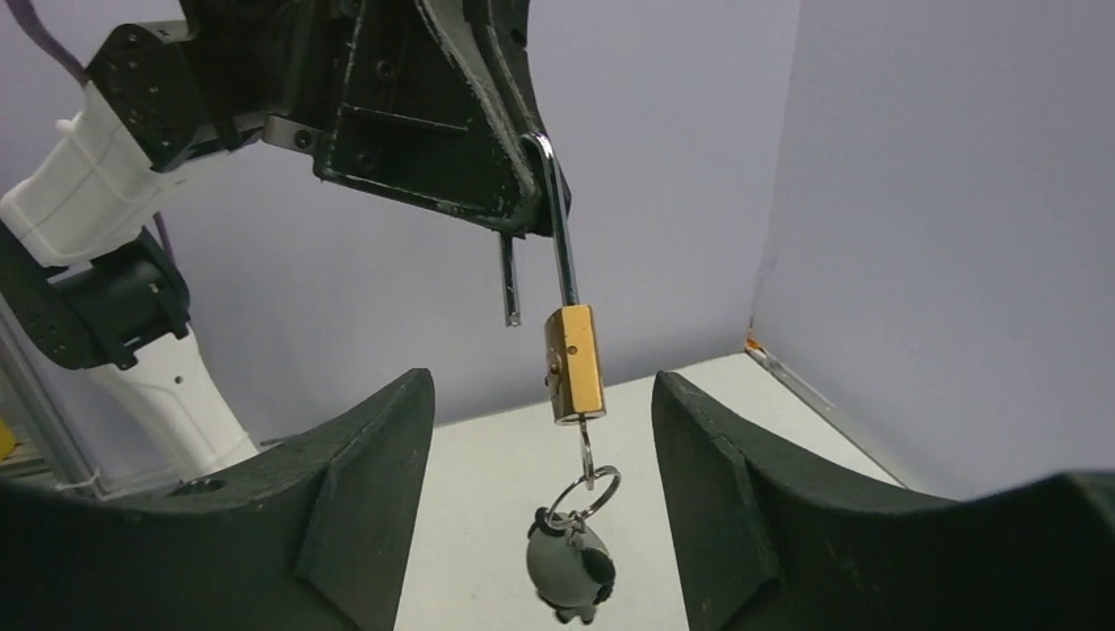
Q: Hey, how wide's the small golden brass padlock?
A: About 1.2 centimetres.
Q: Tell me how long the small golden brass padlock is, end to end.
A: I'd guess 2.6 centimetres.
